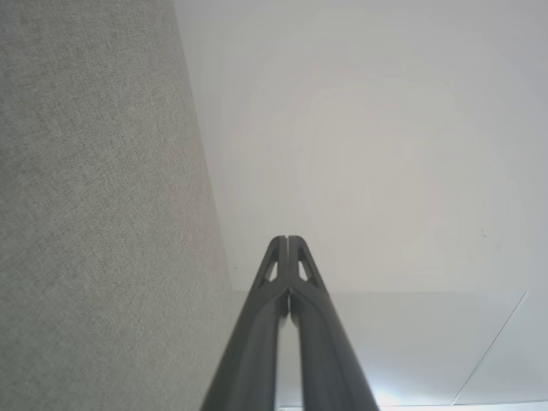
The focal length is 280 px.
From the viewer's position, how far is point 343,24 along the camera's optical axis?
1.421 ft

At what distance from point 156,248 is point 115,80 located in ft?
0.45

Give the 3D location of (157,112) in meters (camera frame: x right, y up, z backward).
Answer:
(-0.107, 0.086, -0.262)

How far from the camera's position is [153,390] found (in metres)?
0.25

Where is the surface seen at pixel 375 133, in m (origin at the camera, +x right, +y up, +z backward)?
(0.190, 0.136, -0.513)

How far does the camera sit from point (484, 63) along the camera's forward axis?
1.346 ft

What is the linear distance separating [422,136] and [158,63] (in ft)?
1.47

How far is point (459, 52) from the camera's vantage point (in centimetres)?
41.3

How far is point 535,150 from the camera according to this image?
459 mm

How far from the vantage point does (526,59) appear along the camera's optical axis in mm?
390

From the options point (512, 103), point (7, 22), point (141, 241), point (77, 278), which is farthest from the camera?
point (512, 103)

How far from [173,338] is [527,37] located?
0.62 m

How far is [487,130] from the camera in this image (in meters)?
0.46

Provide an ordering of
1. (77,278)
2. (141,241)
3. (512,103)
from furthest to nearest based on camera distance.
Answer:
(512,103) > (141,241) > (77,278)

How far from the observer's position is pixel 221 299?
42.2 centimetres

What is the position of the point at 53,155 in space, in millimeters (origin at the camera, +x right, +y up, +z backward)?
(-119, 27, -155)

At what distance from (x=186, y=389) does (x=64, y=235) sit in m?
0.23

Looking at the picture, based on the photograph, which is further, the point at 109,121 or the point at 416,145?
the point at 416,145

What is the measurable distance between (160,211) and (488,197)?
1.948 ft

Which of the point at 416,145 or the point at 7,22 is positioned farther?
the point at 416,145

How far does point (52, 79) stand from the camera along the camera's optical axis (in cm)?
15.3

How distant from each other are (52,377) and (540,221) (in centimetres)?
77.0

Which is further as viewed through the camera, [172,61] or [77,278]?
[172,61]
